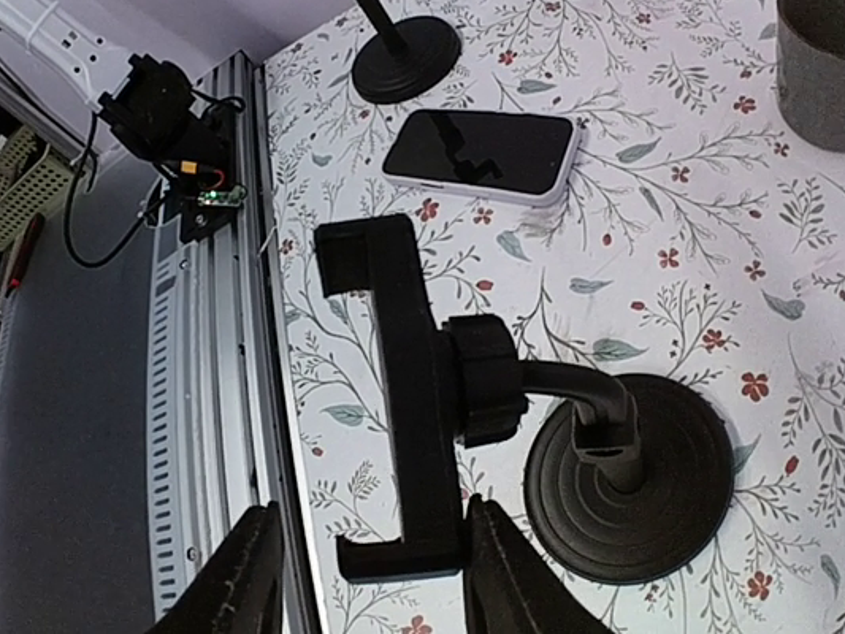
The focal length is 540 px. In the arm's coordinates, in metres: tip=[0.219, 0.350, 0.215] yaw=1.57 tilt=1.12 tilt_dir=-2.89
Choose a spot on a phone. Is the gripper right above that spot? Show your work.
Phone: at (508, 157)
Spot straight below the gripper: (554, 549)
Error right in the image ≈ 0.017 m, ignoring height (the point only appears left of the landing spot because of the viewpoint)
Error up in the image ≈ 0.257 m
Image right, in the arm's axes = (cos(yaw), sin(yaw)) = (cos(1.57), sin(1.57)) = (0.001, 1.000)
Image up, in the arm's axes = (-sin(yaw), cos(yaw)) = (-1.000, 0.001)
Move = error right · image right + error up · image up = 0.017 · (0.001, 1.000) + 0.257 · (-1.000, 0.001) = (-0.257, 0.017) m
Target = tip + move = (0.219, 0.350) + (-0.257, 0.017) = (-0.038, 0.367) m
Distance to move = √((-0.257)² + 0.017²) = 0.258 m
Lined up (within 0.02 m)? 0.258 ≥ 0.02, so no
